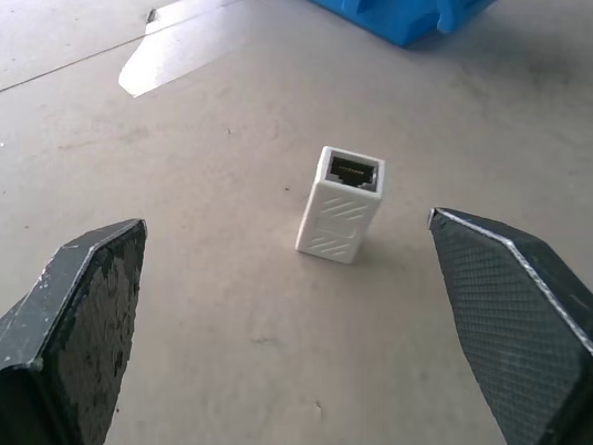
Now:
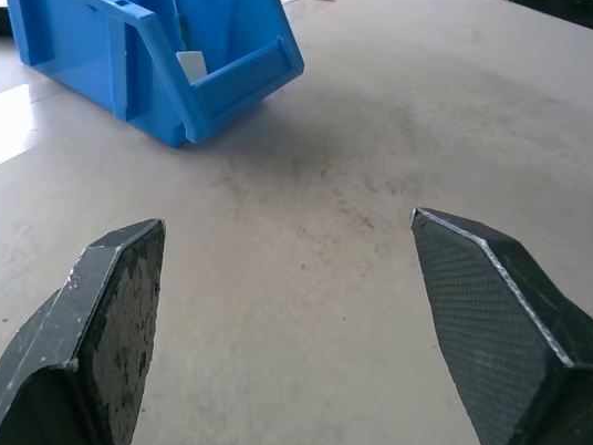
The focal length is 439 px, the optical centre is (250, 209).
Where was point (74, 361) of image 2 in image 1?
on the gripper
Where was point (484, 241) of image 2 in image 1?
on the gripper
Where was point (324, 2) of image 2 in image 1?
out of view
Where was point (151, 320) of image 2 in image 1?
on the gripper
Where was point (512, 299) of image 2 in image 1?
on the gripper
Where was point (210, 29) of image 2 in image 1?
out of view
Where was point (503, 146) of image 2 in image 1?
out of view
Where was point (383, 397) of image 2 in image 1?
out of view
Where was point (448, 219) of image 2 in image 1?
on the gripper
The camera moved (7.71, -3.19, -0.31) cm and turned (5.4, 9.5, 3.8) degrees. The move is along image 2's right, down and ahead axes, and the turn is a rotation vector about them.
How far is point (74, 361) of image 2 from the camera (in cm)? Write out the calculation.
In image 1: it moves with the camera, so can't triangulate
Estimated depth ≈ 5.7 cm
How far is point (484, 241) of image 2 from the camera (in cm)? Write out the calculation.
In image 1: it moves with the camera, so can't triangulate
Estimated depth ≈ 7.4 cm
